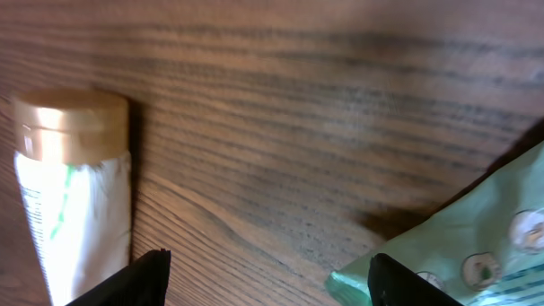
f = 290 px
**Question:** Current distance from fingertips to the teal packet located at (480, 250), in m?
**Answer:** 0.070 meters.

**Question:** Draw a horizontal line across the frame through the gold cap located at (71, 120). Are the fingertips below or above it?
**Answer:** Below.

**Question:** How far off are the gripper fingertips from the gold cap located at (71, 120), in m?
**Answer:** 0.107 meters.

